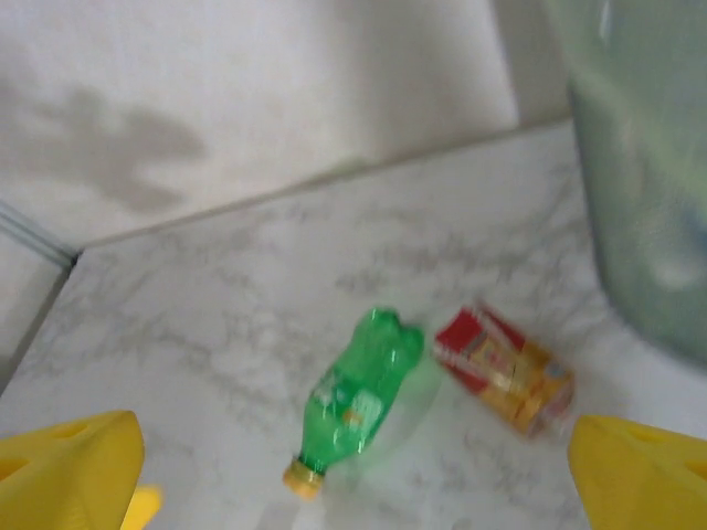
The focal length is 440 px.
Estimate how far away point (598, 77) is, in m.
0.158
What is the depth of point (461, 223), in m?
0.455
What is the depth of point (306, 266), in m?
0.518
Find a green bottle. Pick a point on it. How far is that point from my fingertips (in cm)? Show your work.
Where the fingertips would meet: pixel (356, 436), depth ≈ 9.3 cm
Green bottle: pixel (359, 398), depth ≈ 33.3 cm
Forward = object depth - fingertip depth = 33.3 - 9.3 = 24.0 cm
Right of the fingertips ≈ 0.4 cm
Down from the fingertips ≈ 6.3 cm
Distance = √(forward² + right² + down²) = √(24.0² + 0.4² + 6.3²) = 24.8 cm
